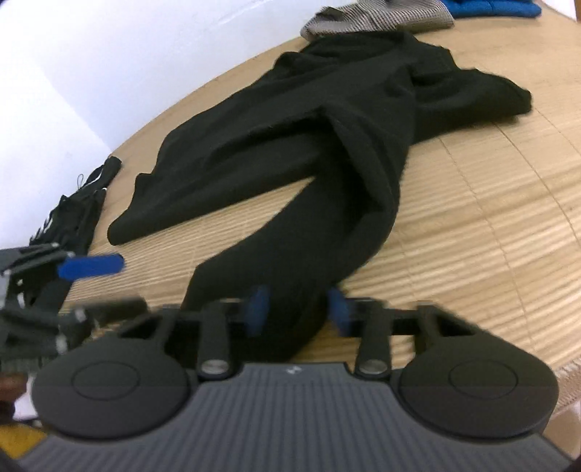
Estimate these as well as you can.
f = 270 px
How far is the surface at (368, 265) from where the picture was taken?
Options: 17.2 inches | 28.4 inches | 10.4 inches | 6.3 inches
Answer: 6.3 inches
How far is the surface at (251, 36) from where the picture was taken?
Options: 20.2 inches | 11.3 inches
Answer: 20.2 inches
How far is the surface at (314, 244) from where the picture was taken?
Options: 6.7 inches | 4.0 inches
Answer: 6.7 inches
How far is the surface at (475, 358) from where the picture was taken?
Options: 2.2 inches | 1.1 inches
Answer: 2.2 inches
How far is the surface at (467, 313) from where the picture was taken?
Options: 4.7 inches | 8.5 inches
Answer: 4.7 inches
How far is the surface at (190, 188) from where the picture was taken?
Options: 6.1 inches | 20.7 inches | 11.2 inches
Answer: 11.2 inches
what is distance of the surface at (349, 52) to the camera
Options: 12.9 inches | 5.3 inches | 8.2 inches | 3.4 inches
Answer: 12.9 inches
